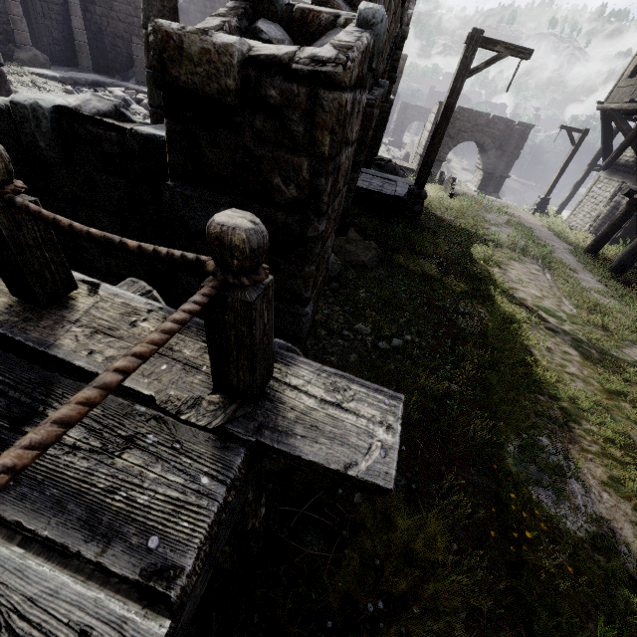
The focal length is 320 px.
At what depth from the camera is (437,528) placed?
2.79 meters

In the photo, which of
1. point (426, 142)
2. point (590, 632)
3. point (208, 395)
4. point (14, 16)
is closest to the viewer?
point (208, 395)

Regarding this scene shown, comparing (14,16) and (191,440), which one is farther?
(14,16)

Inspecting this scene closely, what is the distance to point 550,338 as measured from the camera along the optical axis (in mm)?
5922

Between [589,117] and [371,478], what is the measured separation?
7590 cm

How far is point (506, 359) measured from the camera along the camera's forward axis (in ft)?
17.0

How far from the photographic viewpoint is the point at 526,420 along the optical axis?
4.07 metres

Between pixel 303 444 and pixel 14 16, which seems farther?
pixel 14 16

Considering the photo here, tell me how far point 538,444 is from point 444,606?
2.31 metres

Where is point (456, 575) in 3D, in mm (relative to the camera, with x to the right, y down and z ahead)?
(1084, 2023, 2504)

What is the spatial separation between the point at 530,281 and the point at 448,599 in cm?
795

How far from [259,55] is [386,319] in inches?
155

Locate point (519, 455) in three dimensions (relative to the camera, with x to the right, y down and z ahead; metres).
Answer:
(2.33, 1.59, 3.71)

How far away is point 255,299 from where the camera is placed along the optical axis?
1.06m

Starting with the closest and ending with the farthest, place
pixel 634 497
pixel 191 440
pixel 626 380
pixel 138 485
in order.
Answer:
pixel 138 485
pixel 191 440
pixel 634 497
pixel 626 380

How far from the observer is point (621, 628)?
249 centimetres

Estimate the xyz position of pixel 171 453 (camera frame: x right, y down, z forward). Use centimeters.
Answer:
(-55, 51, 120)

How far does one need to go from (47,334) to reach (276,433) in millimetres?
1117

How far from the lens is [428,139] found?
26078mm

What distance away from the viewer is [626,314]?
7.18 m

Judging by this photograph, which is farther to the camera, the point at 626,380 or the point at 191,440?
the point at 626,380

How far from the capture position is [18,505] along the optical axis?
1.00m

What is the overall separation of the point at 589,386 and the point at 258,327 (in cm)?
596
